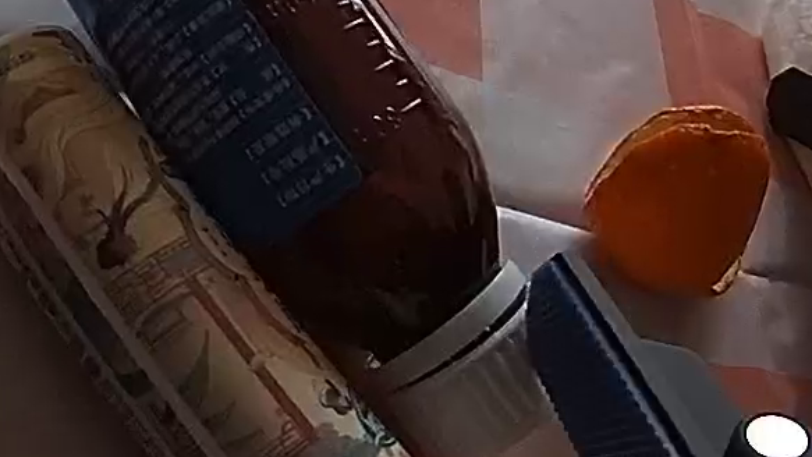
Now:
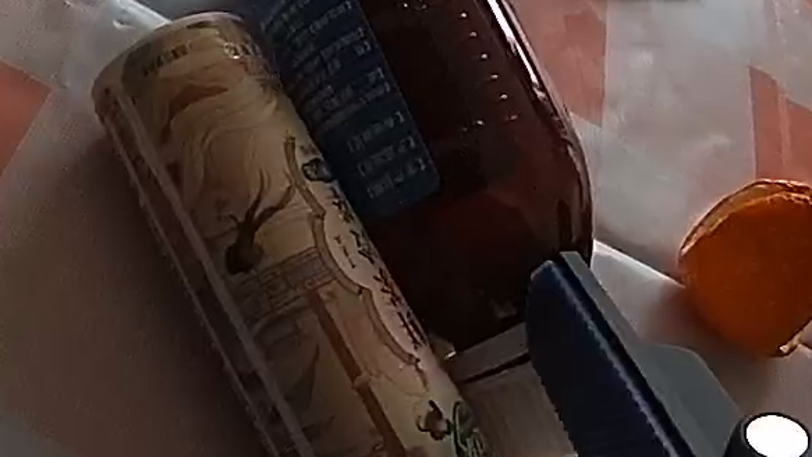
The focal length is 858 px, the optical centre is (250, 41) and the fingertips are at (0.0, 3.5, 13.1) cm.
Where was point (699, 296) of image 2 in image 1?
[611, 245]
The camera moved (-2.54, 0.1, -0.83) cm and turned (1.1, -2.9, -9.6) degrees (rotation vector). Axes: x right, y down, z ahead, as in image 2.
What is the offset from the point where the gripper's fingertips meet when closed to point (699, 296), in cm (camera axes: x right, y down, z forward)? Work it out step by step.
In image 1: (611, 245)
Lens distortion: too large to triangulate
Depth ≈ 16.2 cm
Right of the camera ≈ 9.8 cm
Down from the camera ≈ 5.5 cm
From the fingertips = (right, down, depth) − fingertips = (9.8, 5.5, 16.2) − (0.0, 3.5, 13.1) = (9.8, 2.0, 3.1) cm
Between the fingers? no
